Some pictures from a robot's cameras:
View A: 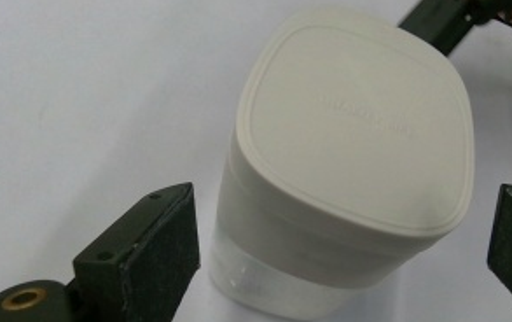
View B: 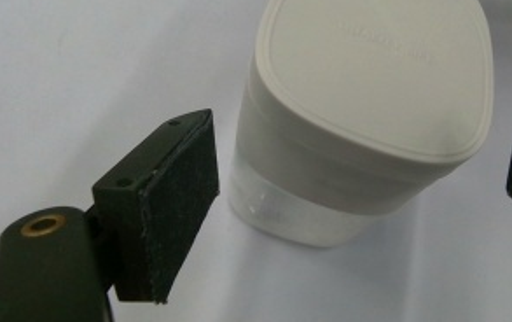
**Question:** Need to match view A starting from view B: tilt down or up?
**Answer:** Up.

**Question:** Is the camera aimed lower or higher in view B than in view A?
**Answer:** Lower.

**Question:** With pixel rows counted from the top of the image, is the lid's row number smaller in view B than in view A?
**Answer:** Yes.

